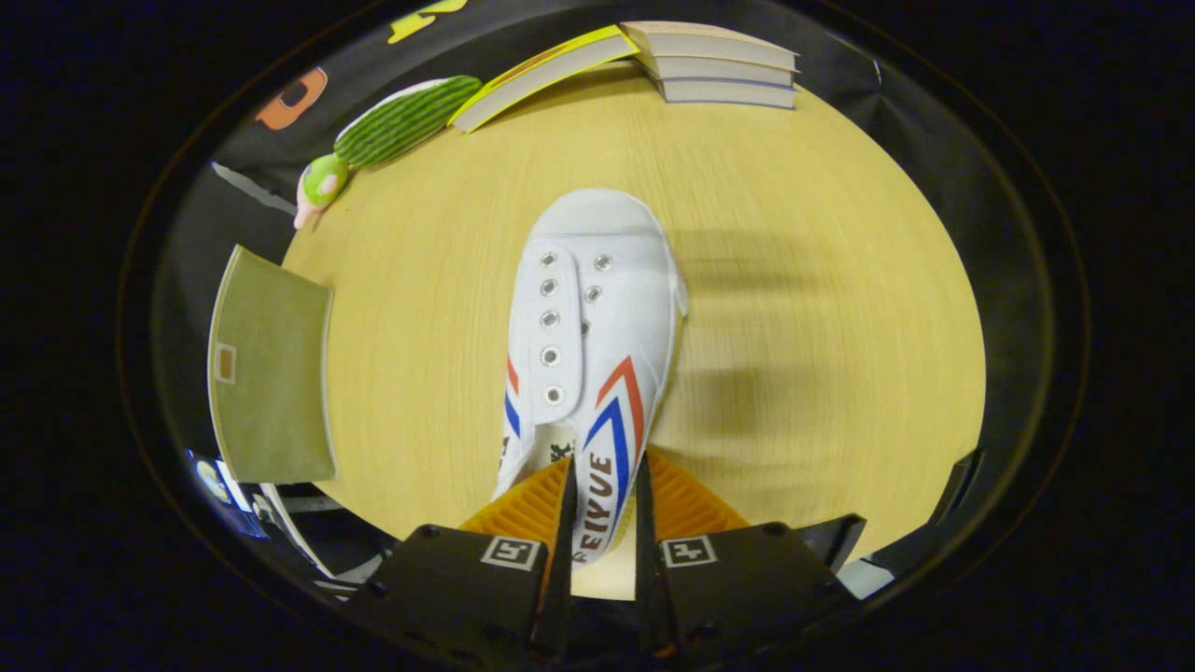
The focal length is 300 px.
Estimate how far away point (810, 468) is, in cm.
12.7
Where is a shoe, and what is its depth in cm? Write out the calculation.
Pixel: (599, 306)
Opposite edges: (507, 352), (661, 397)
Size in pixels = sqrt((661 - 507)^2 + (397 - 352)^2) = 160 px
True size: about 7.2 cm
Depth = focal length * true size / size in pixels = 300 * 7.2 / 160 = 13.5 cm
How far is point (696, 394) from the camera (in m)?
0.15
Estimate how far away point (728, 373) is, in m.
0.15
